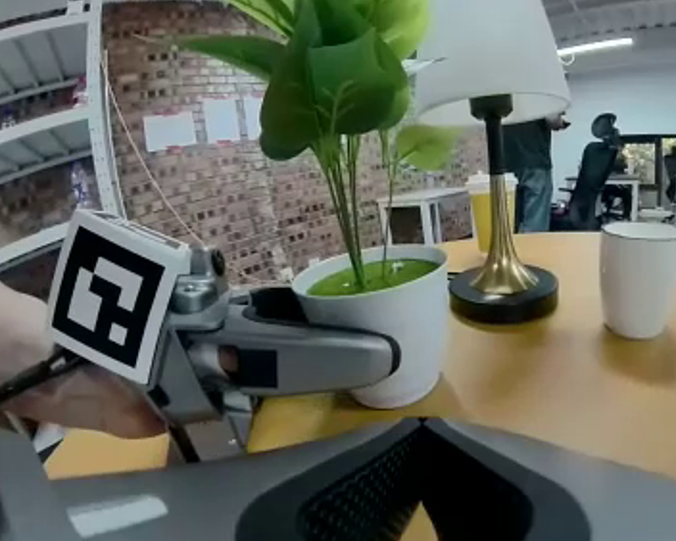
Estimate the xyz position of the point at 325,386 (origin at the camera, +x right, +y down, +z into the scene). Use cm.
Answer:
(-0.7, 5.4, 13.4)

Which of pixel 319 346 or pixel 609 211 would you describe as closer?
pixel 319 346

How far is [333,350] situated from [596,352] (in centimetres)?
21.8

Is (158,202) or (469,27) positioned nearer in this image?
(469,27)

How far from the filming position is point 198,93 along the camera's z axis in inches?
70.43

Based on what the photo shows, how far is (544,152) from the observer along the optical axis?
139.5 centimetres

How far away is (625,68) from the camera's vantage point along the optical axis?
249.5cm

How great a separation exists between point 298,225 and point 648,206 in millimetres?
5458

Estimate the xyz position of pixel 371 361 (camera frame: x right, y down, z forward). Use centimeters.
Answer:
(1.5, 4.4, 13.7)

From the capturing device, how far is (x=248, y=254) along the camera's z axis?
2145 millimetres

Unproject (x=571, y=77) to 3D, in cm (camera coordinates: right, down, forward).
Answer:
(340.6, -315.5, 315.8)

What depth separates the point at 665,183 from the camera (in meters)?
2.685

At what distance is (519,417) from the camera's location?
0.505ft

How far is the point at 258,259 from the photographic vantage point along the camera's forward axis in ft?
7.182

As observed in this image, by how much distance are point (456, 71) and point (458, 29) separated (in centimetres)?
3.7

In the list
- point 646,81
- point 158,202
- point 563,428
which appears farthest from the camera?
point 646,81

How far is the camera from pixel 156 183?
1.752m

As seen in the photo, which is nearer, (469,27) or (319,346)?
(319,346)

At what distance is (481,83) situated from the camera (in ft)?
0.608

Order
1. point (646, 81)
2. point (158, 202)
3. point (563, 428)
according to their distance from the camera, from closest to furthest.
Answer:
point (563, 428), point (158, 202), point (646, 81)

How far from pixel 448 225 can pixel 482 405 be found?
133.55 inches

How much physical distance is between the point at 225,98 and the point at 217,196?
667 mm

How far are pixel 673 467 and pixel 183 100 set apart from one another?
93.69 inches
